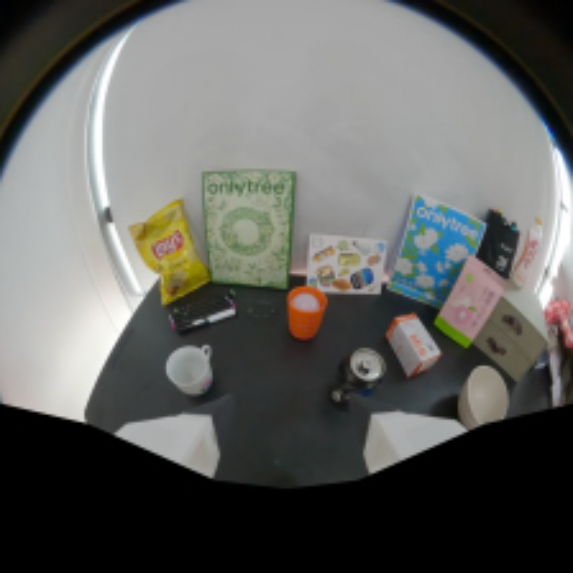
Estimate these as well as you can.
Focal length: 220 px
If only the left half of the picture were blacked out, would the pink pack be mostly blacked out too?
[A] no [B] yes
A
Suppose the left side of the image were blacked out. Would the pink pack be hidden?
[A] yes [B] no
B
